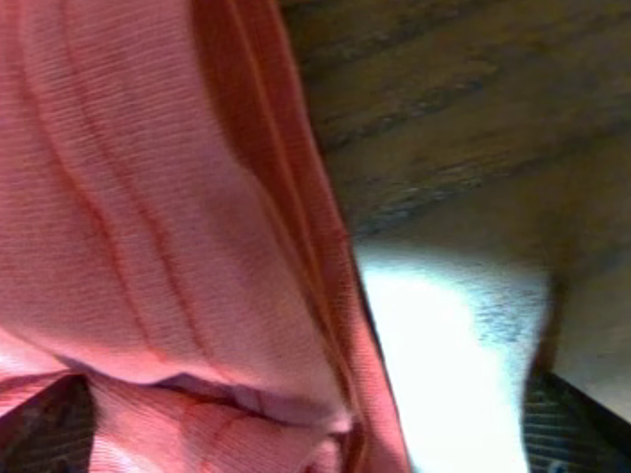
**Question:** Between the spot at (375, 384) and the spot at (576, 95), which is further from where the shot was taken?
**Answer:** the spot at (375, 384)

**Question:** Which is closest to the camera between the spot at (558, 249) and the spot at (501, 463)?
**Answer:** the spot at (558, 249)

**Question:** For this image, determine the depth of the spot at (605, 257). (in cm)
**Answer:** 8.4 cm

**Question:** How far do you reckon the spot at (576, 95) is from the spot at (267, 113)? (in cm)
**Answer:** 4.0 cm

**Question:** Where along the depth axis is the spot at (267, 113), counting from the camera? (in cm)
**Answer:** 7.7 cm

